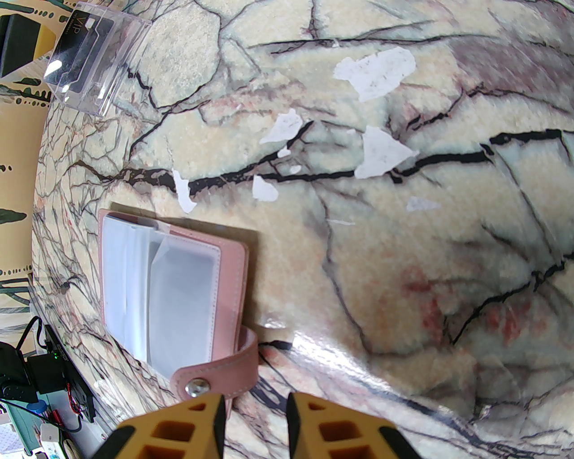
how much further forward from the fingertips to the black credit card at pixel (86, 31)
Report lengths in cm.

20

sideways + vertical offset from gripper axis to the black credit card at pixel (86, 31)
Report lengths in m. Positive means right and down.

-0.16, -0.16

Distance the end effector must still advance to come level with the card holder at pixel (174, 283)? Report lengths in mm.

71

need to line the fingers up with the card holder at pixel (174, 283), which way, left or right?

left

